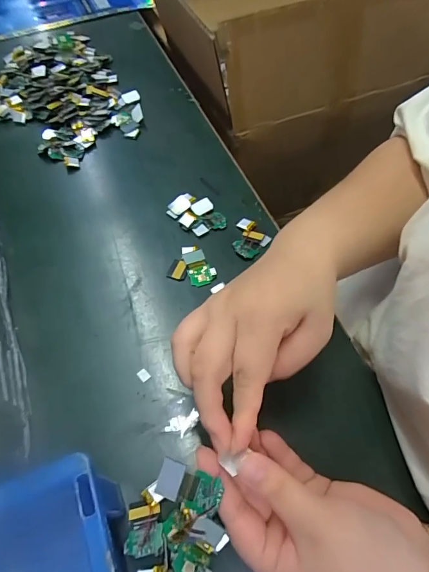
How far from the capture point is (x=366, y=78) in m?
0.597

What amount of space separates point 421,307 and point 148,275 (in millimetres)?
236

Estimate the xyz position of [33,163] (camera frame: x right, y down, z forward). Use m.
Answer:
(-0.221, -0.148, 0.465)

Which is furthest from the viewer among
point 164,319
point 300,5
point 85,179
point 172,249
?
point 300,5

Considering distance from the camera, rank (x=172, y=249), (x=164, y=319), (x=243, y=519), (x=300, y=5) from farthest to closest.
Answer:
(x=300, y=5) > (x=172, y=249) > (x=164, y=319) > (x=243, y=519)

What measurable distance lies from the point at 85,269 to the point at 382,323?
0.899ft

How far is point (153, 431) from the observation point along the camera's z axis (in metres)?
0.302

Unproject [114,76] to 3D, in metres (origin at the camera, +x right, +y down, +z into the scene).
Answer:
(-0.143, -0.298, 0.553)

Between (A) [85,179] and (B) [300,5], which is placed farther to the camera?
(B) [300,5]

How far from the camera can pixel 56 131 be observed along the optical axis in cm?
48.2

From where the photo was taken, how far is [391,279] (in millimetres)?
406

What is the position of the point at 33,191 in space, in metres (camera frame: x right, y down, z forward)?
(-0.211, -0.109, 0.443)

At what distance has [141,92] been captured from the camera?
1.749ft

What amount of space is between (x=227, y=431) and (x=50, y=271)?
0.826ft

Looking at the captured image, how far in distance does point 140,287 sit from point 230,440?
0.193m

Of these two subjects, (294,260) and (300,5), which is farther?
(300,5)

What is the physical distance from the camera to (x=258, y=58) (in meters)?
0.506

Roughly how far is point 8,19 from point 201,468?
76.9 cm

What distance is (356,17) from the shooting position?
541 millimetres

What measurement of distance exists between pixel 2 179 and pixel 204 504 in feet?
1.379

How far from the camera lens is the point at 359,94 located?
60.2 centimetres

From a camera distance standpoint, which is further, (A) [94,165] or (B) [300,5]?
(B) [300,5]

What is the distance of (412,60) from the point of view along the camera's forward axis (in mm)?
605
